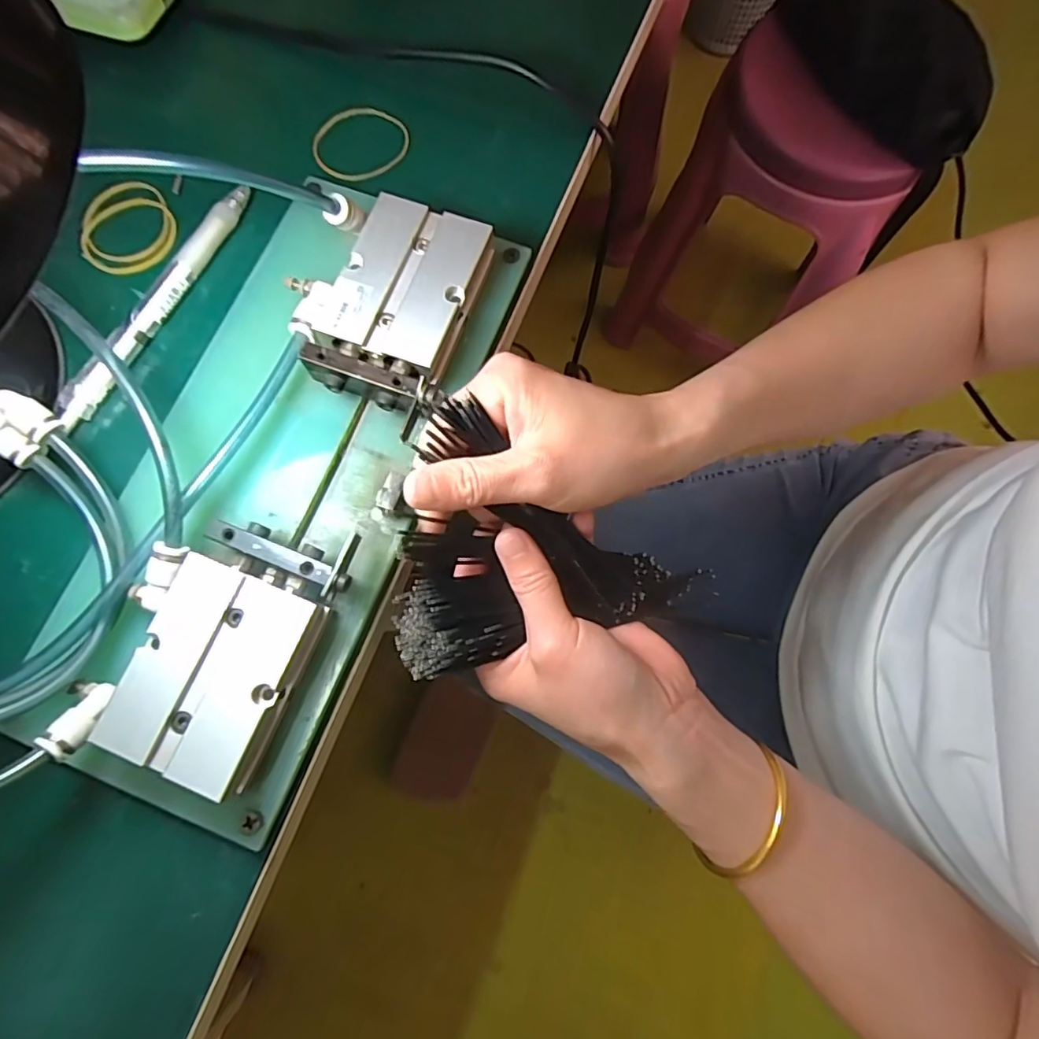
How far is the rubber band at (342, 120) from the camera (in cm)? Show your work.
Opposite edges: (311, 144), (410, 144)
Real span ≈ 5.2 cm
Span in pixels = 410 − 311 = 99 px
Focal length ≈ 560 px
Depth = focal length × real span / span in pixels = 560 × 5.2 / 99 = 29.4 cm
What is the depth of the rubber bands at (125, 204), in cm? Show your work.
Opposite edges: (79, 228), (177, 228)
Real span ≈ 4.9 cm
Span in pixels = 177 − 79 = 98 px
Depth = focal length × real span / span in pixels = 560 × 4.9 / 98 = 28.0 cm
